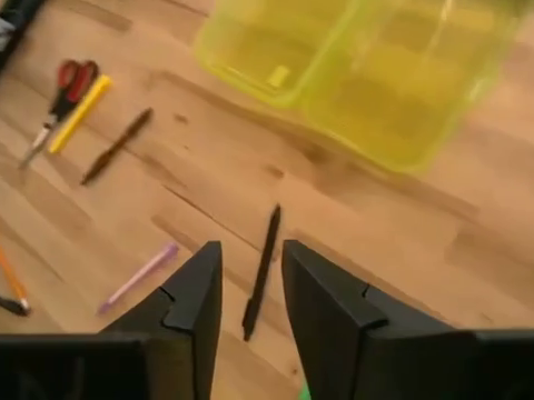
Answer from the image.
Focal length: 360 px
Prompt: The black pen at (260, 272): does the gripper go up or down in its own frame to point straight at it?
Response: Down.

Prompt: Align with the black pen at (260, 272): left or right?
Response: Right.

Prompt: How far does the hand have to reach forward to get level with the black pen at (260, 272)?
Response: 0.234 m.

